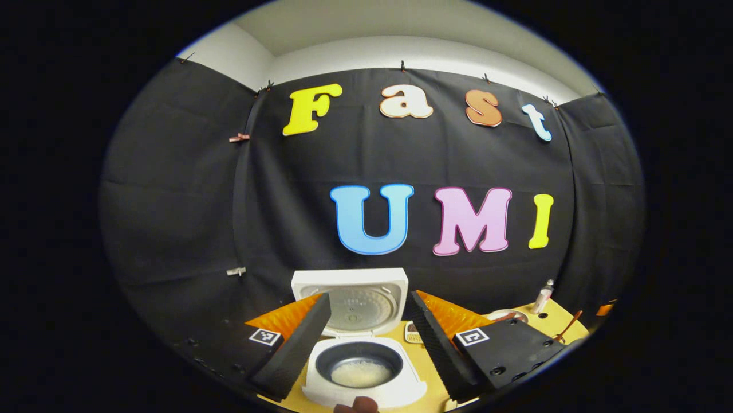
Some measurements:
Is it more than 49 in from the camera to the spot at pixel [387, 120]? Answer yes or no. no
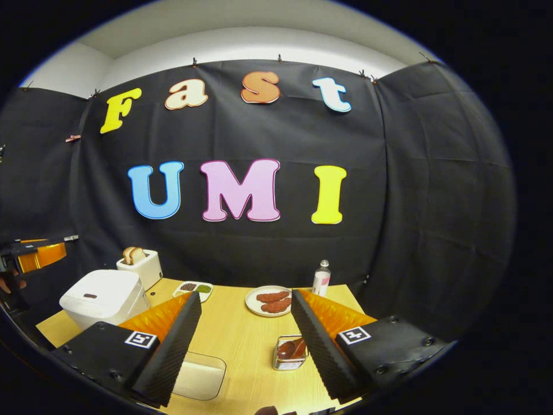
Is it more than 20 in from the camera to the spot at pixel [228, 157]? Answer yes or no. yes
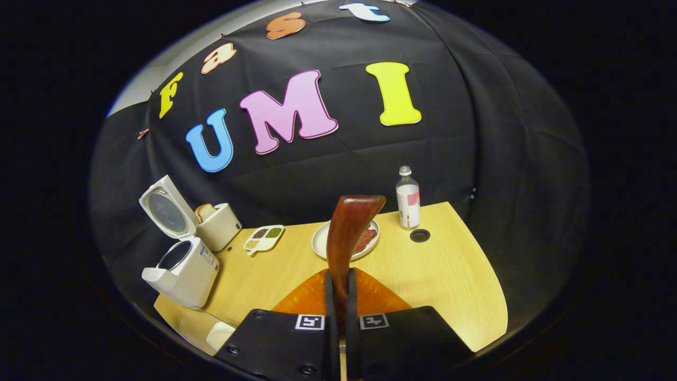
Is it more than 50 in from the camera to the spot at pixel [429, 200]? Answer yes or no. no
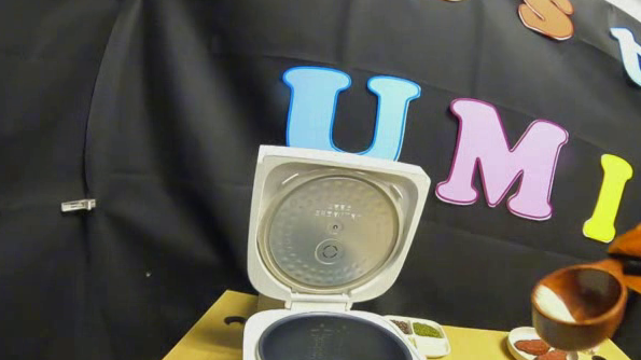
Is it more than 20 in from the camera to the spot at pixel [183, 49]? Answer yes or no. yes
